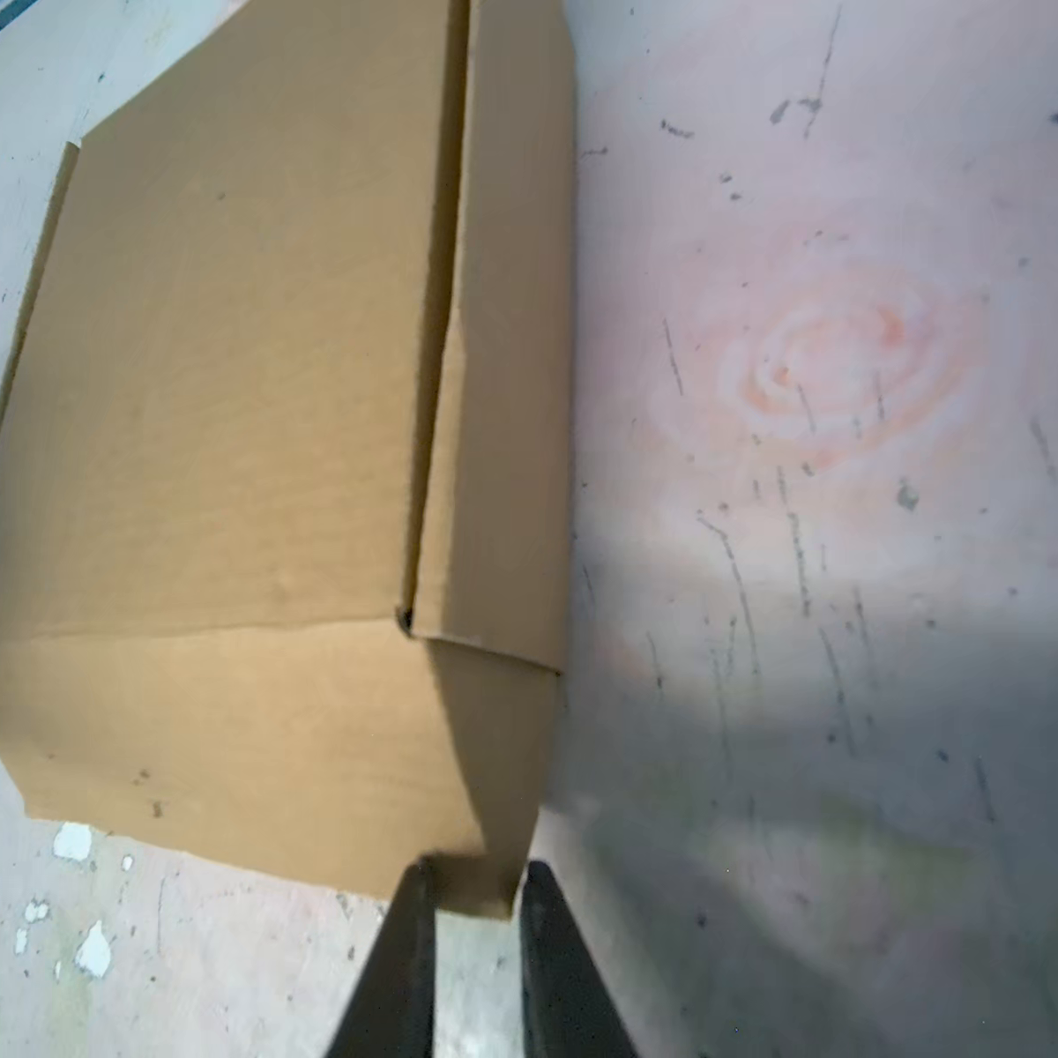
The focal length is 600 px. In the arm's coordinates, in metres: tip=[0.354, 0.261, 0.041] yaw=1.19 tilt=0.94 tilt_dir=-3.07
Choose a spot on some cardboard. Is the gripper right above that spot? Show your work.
Cardboard: at (257, 637)
Going straight down, the gripper lands at: (462, 895)
Gap right in the picture ≈ -0.017 m
Gap up in the picture ≈ 0.035 m
Picture right, in the arm's axes = (cos(yaw), sin(yaw)) = (cos(1.19), sin(1.19)) = (0.372, 0.928)
Picture up, in the arm's axes = (-sin(yaw), cos(yaw)) = (-0.928, 0.372)
Move = gap right * picture right + gap up * picture up = -0.017 * (0.372, 0.928) + 0.035 * (-0.928, 0.372) = (-0.039, -0.003) m
New position = tip + move = (0.354, 0.261) + (-0.039, -0.003) = (0.315, 0.258) m
Length of the move = sqrt((-0.039)^2 + (-0.003)^2) = 0.039 m
Lined up (within 0.02 m)? 0.039 >= 0.02, so no
